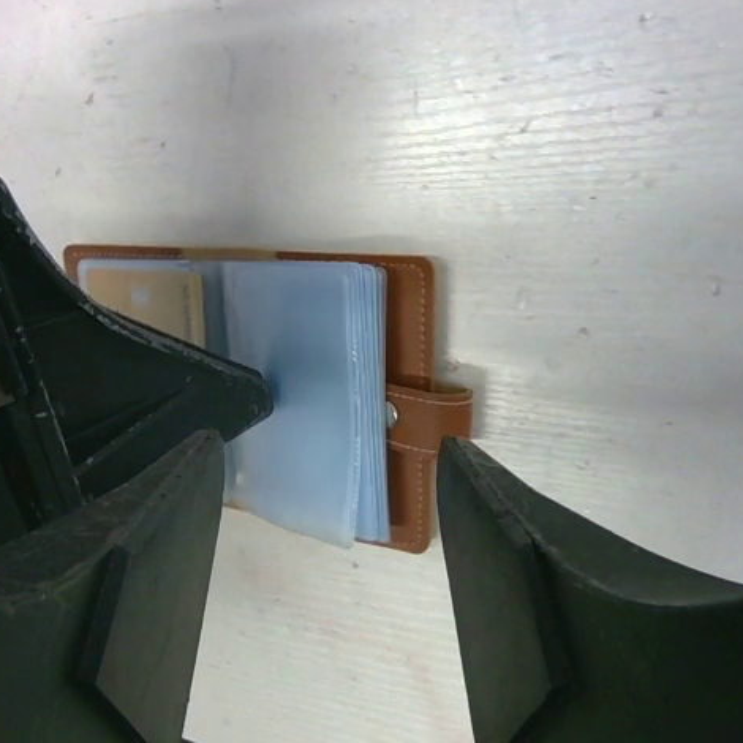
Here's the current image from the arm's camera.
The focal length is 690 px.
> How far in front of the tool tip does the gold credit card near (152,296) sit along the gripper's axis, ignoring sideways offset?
Roughly 10.5 cm.
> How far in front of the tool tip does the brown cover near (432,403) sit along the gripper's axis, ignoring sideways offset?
Roughly 5.0 cm.
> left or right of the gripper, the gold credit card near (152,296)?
Pretty sure it's left.
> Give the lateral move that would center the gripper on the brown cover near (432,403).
3.2 cm right.
